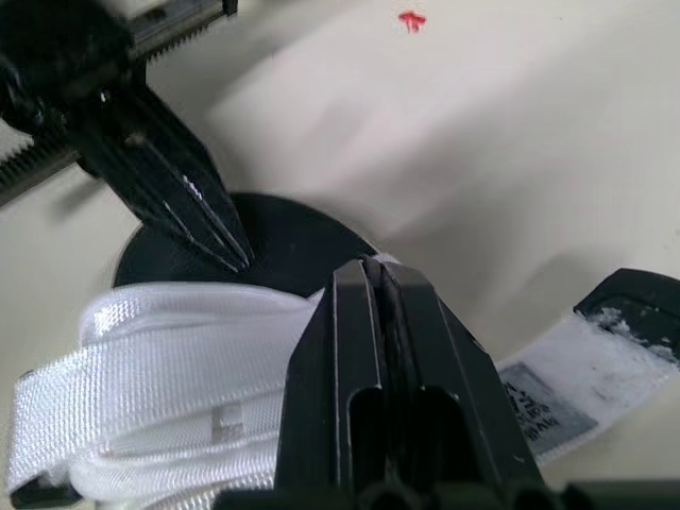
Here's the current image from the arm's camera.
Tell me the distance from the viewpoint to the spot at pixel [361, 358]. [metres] 0.064 m, roughly.
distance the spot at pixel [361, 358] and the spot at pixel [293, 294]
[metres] Close to 0.081 m.
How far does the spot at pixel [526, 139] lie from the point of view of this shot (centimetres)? Close to 15.8 cm.
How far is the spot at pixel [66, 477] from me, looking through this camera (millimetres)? 94 mm.
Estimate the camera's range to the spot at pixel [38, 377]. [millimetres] It's about 99 mm away.
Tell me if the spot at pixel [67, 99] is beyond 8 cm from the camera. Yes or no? Yes.
